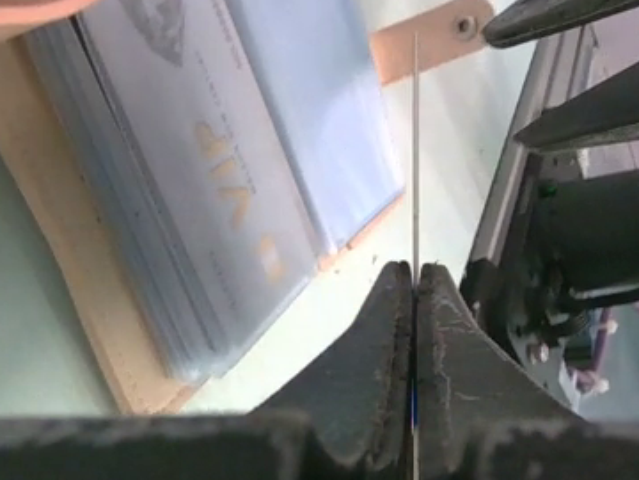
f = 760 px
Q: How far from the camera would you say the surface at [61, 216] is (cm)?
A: 16.4 centimeters.
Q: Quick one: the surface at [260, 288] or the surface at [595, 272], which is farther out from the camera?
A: The surface at [595, 272] is further away.
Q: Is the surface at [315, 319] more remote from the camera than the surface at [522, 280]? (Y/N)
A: N
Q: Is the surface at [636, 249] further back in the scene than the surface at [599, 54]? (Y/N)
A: N
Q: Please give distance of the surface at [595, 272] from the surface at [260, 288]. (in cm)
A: I get 24.7 centimeters.
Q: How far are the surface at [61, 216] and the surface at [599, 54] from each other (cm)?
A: Roughly 59.3 centimeters.
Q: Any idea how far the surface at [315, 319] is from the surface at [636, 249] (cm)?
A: They're about 20.8 centimeters apart.
